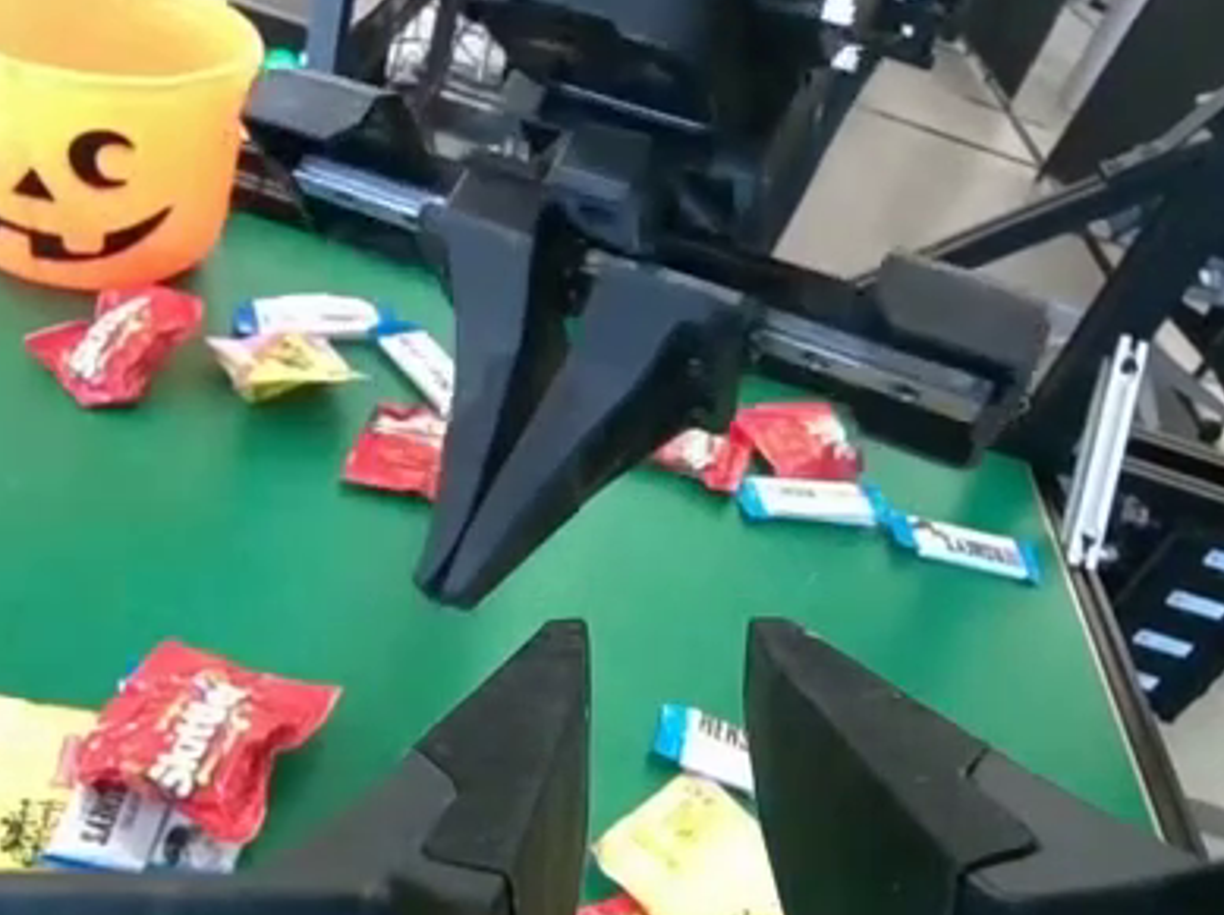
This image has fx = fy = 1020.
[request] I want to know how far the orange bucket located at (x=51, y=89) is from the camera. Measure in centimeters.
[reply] Roughly 47.1 cm
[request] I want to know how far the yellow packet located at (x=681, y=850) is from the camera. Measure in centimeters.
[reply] Roughly 39.0 cm
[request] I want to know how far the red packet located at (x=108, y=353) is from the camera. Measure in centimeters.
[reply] Roughly 50.3 cm
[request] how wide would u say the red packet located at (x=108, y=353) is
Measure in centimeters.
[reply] Roughly 7.8 cm
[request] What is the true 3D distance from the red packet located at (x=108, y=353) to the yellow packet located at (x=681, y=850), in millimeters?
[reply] Roughly 360 mm
